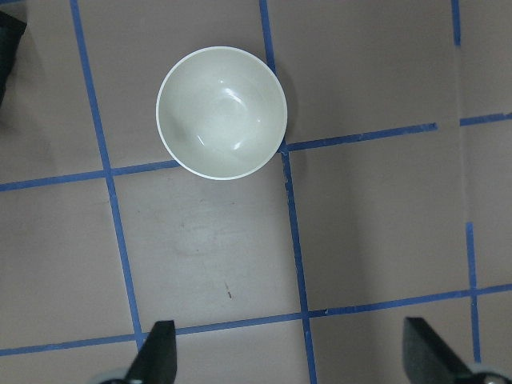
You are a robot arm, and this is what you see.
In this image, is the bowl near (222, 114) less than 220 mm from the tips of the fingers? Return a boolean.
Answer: false
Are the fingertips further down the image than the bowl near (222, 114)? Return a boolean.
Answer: true
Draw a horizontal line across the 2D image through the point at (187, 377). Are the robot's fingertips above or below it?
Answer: above
